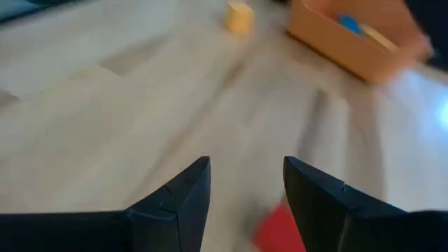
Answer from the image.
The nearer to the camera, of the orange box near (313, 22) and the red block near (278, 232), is the red block.
